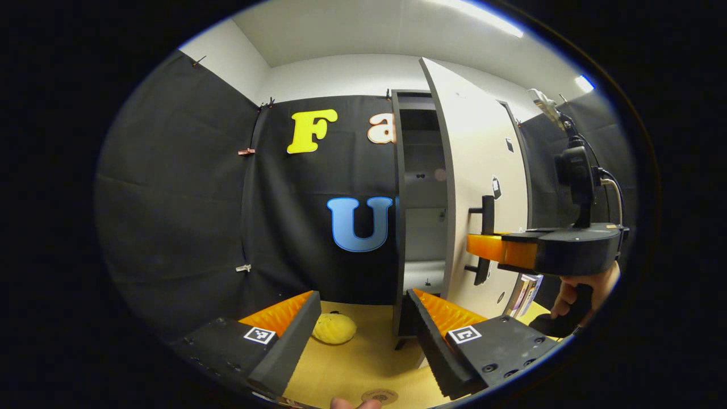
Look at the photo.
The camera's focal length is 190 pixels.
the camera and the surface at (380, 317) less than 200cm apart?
yes

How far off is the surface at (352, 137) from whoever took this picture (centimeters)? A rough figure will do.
90

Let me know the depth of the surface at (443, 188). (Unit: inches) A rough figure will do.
27

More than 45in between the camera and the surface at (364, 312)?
no

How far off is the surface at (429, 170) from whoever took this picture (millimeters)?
687

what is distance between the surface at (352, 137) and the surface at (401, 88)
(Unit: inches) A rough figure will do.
21

